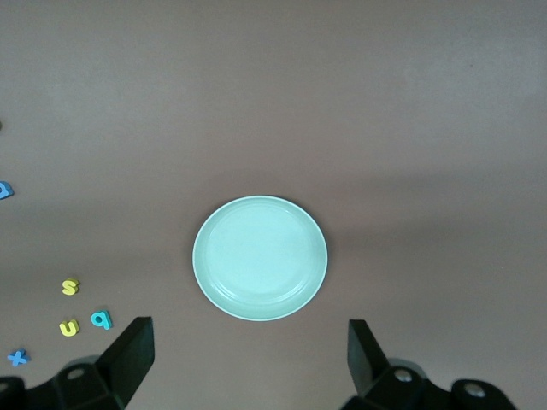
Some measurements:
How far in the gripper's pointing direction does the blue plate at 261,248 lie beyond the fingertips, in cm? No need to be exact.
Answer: 34 centimeters
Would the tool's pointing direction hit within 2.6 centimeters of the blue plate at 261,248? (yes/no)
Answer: no
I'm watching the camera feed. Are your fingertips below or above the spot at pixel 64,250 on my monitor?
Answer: below
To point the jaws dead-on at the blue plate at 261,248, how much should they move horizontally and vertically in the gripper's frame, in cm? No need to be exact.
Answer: 1 centimeter to the left, 4 centimeters down
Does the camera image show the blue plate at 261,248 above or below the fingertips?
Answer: above
